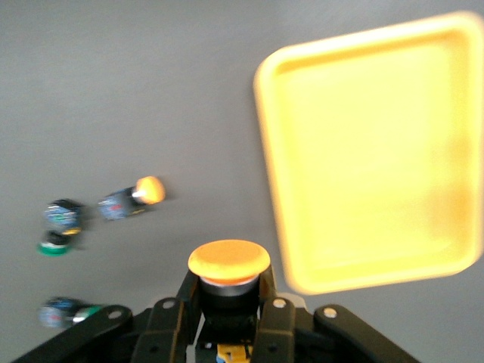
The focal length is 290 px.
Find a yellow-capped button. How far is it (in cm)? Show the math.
Position in the image: (228, 264)
Opposite edges: (187, 262), (270, 262)
Apparent size = 270 − 187 = 83 px
Physical size ≈ 4.0 cm
Distance = focal length × physical size / apparent size = 290 × 4.0 / 83 = 14.0 cm
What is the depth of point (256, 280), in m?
0.135
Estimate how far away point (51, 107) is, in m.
0.395
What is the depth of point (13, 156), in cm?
41.5
